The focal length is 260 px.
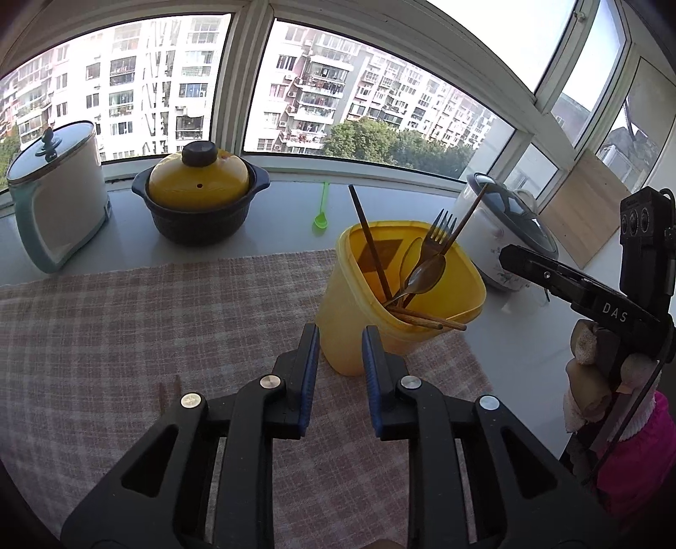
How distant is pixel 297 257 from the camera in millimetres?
368

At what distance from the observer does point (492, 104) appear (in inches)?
20.59

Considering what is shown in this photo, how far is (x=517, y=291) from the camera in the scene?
476mm

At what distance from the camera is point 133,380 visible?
185 mm

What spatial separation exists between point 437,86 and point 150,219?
656 millimetres

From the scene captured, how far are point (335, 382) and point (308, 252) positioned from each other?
191 mm

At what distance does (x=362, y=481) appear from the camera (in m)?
0.20

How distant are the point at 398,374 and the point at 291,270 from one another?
0.928 ft

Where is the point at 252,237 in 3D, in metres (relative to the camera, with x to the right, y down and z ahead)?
(-0.127, -0.043, 0.369)

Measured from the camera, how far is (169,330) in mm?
237

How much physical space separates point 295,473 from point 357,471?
2.52 inches

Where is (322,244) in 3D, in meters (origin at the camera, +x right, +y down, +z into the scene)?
(-0.026, -0.035, 0.407)

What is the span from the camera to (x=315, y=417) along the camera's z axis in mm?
234

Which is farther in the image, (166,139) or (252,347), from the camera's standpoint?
(166,139)

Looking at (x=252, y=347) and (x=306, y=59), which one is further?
(x=306, y=59)

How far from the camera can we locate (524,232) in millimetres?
382

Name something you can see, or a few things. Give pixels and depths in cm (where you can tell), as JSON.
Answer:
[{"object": "white lidded pot", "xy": [55, 211]}, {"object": "green spoon", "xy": [321, 213], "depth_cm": 45.1}, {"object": "checked cloth", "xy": [148, 317], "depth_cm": 23.4}, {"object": "flowered rice cooker", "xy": [486, 236], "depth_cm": 42.5}, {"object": "yellow plastic container", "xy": [351, 330], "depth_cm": 21.8}, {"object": "yellow lid", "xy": [199, 203], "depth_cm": 26.6}]

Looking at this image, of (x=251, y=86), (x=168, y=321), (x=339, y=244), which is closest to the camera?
(x=339, y=244)
